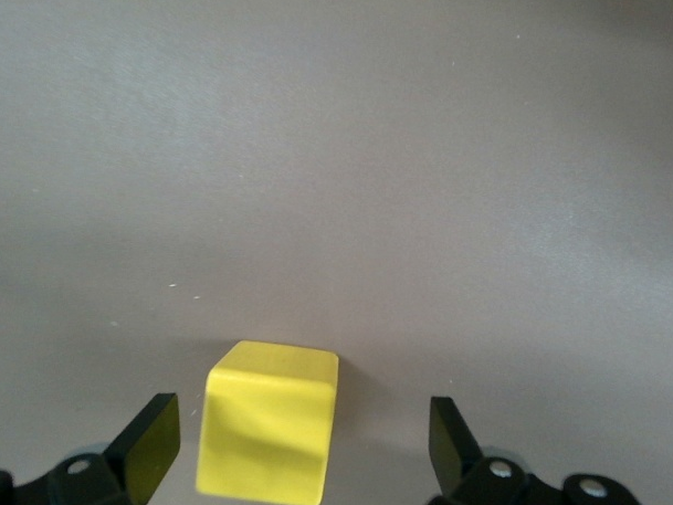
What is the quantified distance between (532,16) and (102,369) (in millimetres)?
268

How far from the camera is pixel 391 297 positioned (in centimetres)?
20.6

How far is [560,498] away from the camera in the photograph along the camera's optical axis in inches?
3.92

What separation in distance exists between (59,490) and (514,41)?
236 mm

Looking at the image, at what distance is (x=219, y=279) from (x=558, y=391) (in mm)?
174

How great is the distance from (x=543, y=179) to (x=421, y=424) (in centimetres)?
13.2

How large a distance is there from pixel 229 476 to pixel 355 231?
0.116m

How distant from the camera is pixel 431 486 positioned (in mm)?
210

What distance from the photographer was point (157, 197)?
205 millimetres

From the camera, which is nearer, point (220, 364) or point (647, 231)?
point (220, 364)

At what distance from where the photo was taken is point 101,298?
20.8cm

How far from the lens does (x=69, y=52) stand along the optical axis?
0.664ft

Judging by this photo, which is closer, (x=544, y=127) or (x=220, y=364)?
(x=220, y=364)

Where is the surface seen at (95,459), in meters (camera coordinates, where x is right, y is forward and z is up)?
(-0.062, 0.110, -0.053)

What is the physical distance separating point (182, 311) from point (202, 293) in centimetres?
1.3

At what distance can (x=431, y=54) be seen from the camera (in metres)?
0.200

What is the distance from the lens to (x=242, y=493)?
16.2 cm

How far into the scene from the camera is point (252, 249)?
0.206 meters

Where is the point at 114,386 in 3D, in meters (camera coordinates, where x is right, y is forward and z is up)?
(-0.110, 0.210, -0.066)

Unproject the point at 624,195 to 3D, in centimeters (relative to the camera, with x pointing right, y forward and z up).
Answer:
(13.7, 20.2, 2.7)
